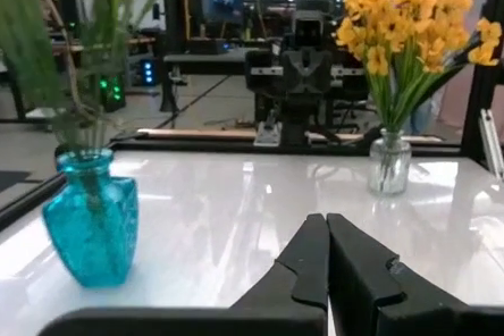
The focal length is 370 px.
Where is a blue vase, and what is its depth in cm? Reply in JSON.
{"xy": [92, 211], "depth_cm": 33.3}
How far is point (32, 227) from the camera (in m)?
0.447
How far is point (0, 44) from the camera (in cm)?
24.9
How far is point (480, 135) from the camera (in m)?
0.723
